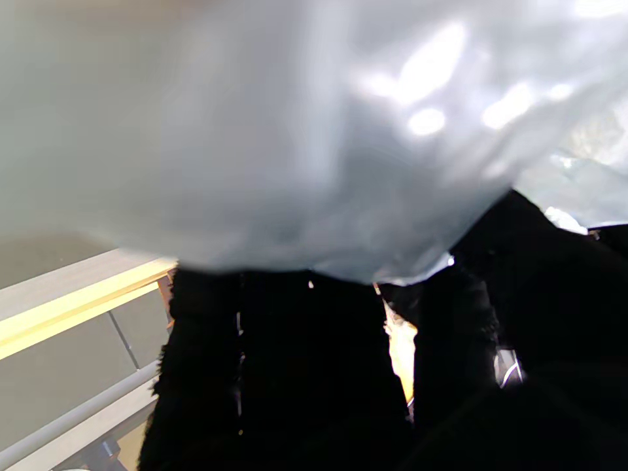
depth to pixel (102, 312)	0.476 m
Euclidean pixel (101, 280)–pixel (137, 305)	0.054 m
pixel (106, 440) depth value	0.451 m
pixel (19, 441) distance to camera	0.406 m
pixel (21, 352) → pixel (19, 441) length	0.092 m
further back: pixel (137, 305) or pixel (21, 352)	pixel (137, 305)
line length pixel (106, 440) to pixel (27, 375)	0.118 m
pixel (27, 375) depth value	0.421 m
